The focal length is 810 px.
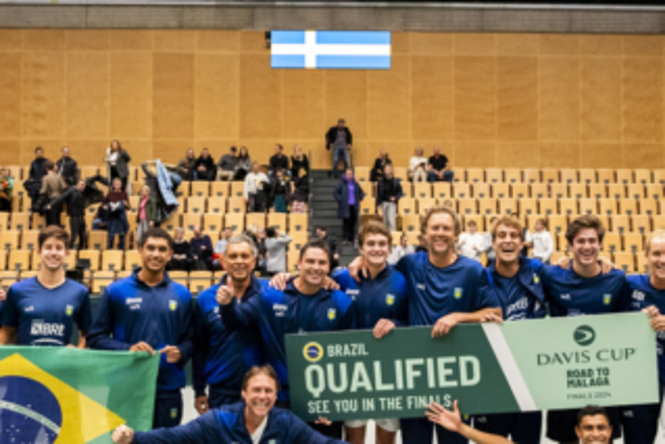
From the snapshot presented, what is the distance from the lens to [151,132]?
78.9 feet

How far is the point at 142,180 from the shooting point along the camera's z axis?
2298 centimetres

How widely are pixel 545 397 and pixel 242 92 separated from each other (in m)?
19.6

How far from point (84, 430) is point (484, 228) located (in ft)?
46.9

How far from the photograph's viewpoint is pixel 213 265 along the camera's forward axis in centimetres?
1642

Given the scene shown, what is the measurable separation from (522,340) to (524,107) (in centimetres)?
1942

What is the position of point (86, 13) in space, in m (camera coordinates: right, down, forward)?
(-7.14, -6.03, 24.19)

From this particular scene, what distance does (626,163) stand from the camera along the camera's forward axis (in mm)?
24065

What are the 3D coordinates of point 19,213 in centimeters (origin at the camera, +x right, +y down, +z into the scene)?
(-752, -19, 1980)

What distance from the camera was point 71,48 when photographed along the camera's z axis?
2411 cm

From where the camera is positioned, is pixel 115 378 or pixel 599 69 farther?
pixel 599 69

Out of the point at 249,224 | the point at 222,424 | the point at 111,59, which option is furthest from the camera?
the point at 111,59

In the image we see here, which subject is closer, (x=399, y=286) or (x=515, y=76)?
(x=399, y=286)

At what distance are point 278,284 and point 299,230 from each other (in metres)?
13.0

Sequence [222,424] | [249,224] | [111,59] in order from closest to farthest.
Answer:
[222,424] → [249,224] → [111,59]

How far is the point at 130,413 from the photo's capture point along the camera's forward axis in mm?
5991

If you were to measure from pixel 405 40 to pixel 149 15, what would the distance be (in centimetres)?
752

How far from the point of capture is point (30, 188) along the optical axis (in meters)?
20.0

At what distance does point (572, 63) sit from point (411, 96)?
484cm

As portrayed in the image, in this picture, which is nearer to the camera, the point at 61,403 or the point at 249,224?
the point at 61,403

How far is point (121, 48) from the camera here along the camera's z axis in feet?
79.2

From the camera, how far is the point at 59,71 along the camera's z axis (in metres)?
24.1

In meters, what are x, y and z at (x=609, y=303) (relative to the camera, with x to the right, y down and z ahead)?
(2.06, 0.61, 5.99)
